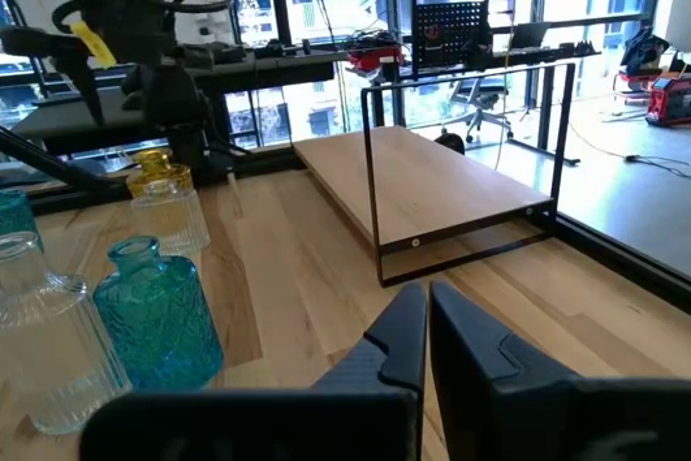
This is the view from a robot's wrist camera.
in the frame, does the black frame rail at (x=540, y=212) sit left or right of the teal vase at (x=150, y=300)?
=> Right
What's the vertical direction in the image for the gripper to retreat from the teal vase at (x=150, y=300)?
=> Up
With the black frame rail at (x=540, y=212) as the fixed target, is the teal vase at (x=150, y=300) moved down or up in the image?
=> Up
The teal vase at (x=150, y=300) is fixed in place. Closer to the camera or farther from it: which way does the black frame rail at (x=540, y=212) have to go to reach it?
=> Closer
